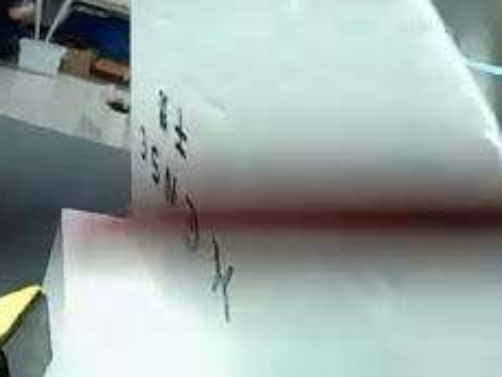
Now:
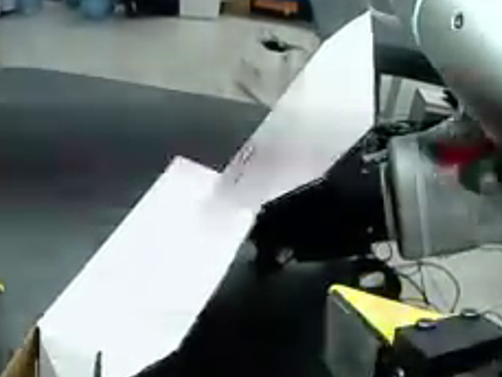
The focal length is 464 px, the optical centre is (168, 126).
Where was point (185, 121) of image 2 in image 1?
[75, 166]
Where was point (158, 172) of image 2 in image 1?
[59, 221]
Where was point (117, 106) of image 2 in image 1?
out of view
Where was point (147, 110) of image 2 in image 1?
[30, 149]
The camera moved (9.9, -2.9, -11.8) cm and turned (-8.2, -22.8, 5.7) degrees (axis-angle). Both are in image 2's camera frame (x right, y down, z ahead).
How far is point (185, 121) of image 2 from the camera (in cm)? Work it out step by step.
Match in image 1: (75, 166)
Lens distortion: small
Without the rotation = (75, 166) rotated by (8.2, 22.8, -5.7) degrees = (263, 98)
Parallax in x = 263 - 185 = 78 px
Pixels from centre = 263 - 168 = 95 px
Depth = (focal length · move right - pixels from centre · move ahead) / parallax = (464 · 9.9 - 95 · (-11.8)) / 78 = (4593.6 - (-1121)) / 78 = 5714.6 / 78 = 73.3 cm
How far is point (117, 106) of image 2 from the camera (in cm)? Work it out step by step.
Match in image 1: out of view, so can't triangulate
Depth ≈ 78.1 cm
